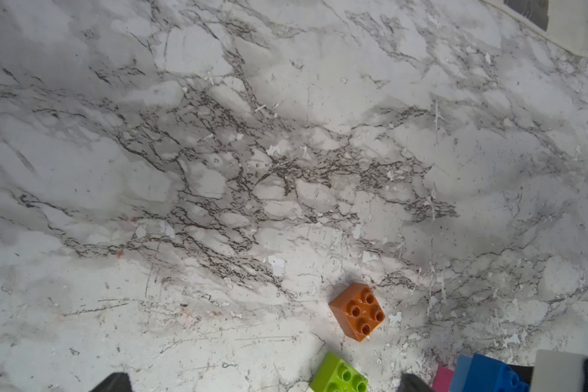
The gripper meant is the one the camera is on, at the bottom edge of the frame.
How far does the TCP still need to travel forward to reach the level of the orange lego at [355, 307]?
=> approx. 106 mm
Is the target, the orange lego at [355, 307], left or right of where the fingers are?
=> right
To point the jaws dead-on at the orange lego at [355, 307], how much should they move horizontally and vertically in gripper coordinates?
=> right 76 mm, down 62 mm
